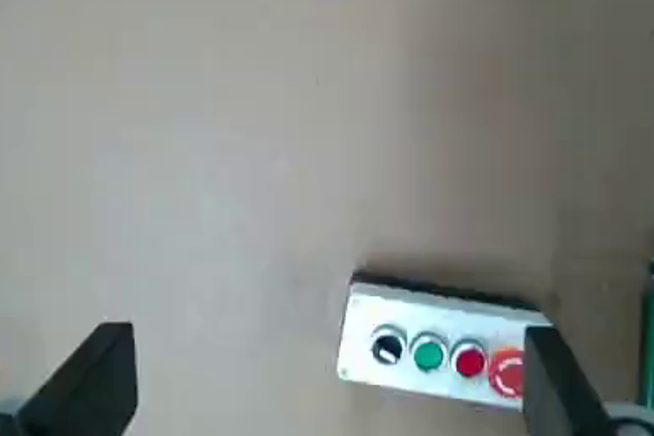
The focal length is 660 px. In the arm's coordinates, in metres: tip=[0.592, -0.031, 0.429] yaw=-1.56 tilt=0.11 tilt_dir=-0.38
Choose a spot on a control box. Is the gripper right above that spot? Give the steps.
Control box: pixel (438, 348)
Spot straight below the gripper: (347, 166)
Gap right in the image: about 0.072 m
Gap up in the image: about -0.138 m
Image right, in the arm's axes = (cos(yaw), sin(yaw)) = (cos(-1.56), sin(-1.56)) = (0.011, -1.000)
Image up, in the arm's axes = (-sin(yaw), cos(yaw)) = (1.000, 0.011)
Move = gap right * image right + gap up * image up = 0.072 * (0.011, -1.000) + (-0.138) * (1.000, 0.011) = (-0.137, -0.074) m
Target = tip + move = (0.592, -0.031) + (-0.137, -0.074) = (0.455, -0.105) m
Distance to move = sqrt((-0.137)^2 + (-0.074)^2) = 0.156 m
Lined up (within 0.02 m)? 0.156 >= 0.02, so no
